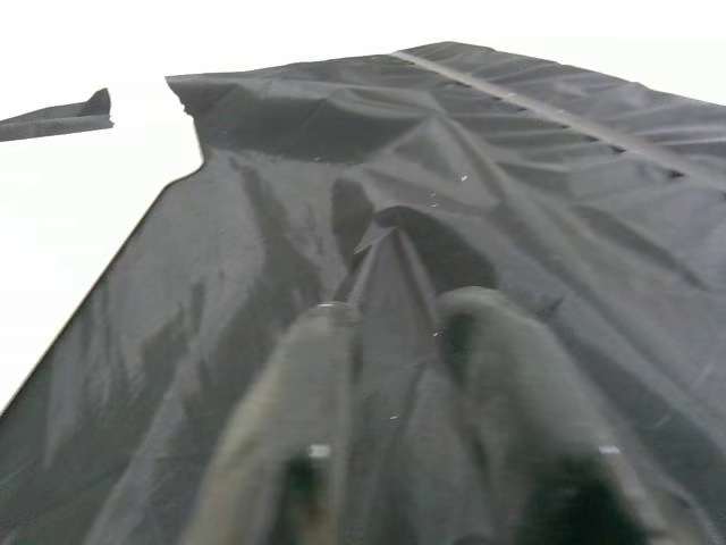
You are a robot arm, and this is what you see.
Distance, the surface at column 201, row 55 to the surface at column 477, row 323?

45.2 centimetres

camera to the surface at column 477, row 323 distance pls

8.1 centimetres

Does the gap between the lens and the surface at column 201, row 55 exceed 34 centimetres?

yes

